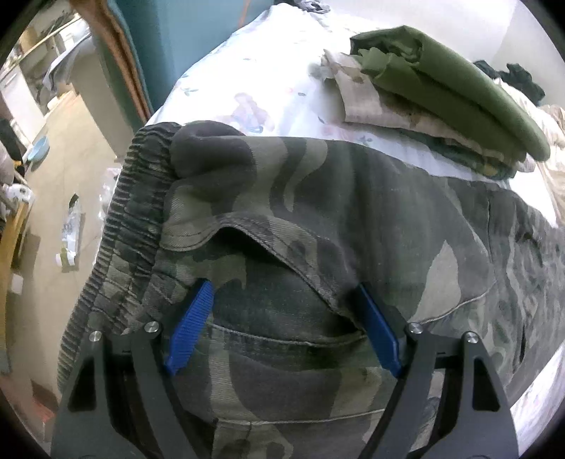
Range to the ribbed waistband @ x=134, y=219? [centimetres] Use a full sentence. The distance from the camera to the ribbed waistband @ x=134, y=219 is 9.7 centimetres.
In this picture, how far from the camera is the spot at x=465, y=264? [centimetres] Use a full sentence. Along the camera's viewing axis, the spot at x=465, y=264 is 11.7 centimetres out.
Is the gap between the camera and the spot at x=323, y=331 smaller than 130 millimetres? yep
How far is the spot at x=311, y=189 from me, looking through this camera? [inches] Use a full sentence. The distance from the camera to the spot at x=311, y=189 is 4.6 inches.
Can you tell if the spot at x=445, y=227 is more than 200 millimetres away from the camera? nope
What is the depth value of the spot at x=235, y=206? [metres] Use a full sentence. The camera is separated from the spot at x=235, y=206 by 0.104 metres.
